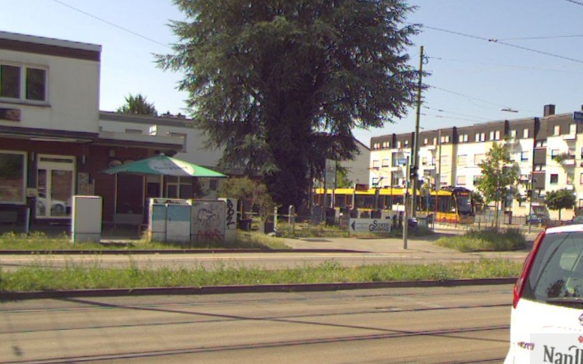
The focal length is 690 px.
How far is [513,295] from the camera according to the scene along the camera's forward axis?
4085mm

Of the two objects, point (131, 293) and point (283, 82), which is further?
point (283, 82)

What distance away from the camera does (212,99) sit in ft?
120

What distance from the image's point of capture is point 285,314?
8.98m

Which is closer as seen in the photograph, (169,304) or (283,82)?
(169,304)

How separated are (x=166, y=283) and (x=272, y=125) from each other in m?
27.8

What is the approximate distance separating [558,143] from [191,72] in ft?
173

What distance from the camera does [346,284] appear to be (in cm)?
1218

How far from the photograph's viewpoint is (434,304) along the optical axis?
10.1 metres

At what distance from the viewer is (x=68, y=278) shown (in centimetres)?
1044

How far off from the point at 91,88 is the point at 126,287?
60.2 feet

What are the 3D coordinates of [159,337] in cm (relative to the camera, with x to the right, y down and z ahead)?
(-140, 159, 736)

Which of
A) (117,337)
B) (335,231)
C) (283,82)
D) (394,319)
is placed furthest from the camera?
(283,82)

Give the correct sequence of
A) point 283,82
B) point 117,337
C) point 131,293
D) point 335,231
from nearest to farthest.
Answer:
point 117,337, point 131,293, point 335,231, point 283,82

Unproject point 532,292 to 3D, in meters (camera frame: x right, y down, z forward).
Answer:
(1.43, 0.63, 3.96)

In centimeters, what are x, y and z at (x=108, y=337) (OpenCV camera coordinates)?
(-189, 156, 722)

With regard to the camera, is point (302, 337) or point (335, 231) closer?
point (302, 337)

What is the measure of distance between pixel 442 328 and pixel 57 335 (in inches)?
176

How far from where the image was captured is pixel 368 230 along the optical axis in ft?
101

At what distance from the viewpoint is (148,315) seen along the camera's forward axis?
870 cm

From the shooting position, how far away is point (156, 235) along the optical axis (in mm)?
22424

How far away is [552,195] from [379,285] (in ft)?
220

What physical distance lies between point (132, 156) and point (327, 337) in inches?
859
